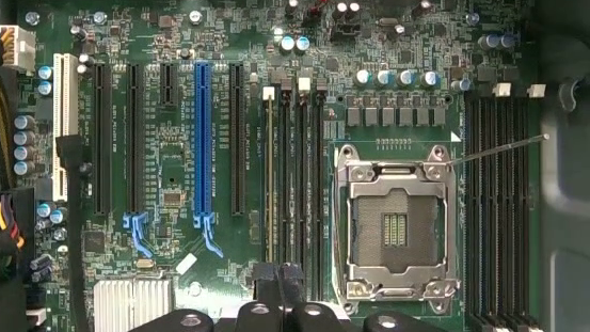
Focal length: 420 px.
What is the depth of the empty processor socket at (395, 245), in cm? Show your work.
True span ≈ 8.5 cm
Edge pixels: (394, 160), (397, 300)
Span in the image = sqrt((397 - 394)^2 + (300 - 160)^2) = 140 px
Distance = focal length * true span / span in the image = 420 * 8.5 / 140 = 25.5 cm
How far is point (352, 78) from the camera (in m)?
0.257
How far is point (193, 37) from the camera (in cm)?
26.0
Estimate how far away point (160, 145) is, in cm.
25.8
